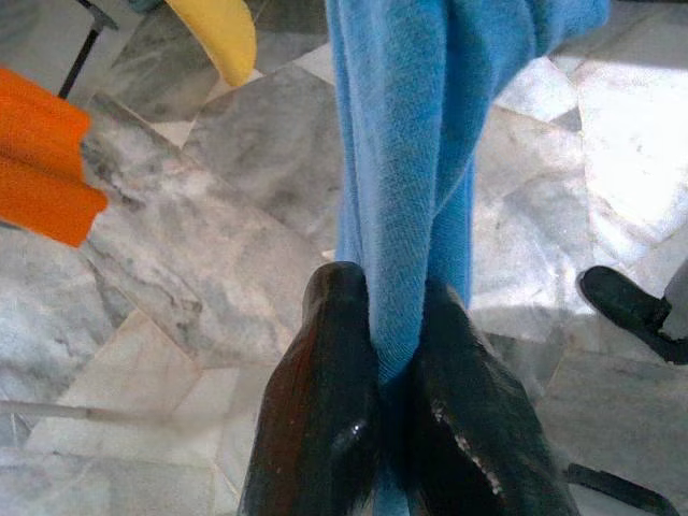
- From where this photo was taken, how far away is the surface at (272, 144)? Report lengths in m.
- about 0.869 metres
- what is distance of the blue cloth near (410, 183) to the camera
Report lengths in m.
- about 0.060 metres
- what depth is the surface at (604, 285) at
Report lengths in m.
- about 0.666 metres
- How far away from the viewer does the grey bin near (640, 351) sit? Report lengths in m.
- not in this picture
